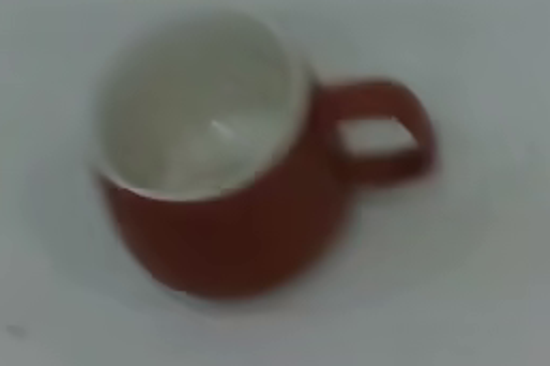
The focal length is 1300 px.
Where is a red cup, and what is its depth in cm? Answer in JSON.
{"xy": [185, 206], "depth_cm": 40.8}
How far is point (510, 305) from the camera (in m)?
0.462
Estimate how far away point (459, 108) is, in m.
0.504
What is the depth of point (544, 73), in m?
0.503
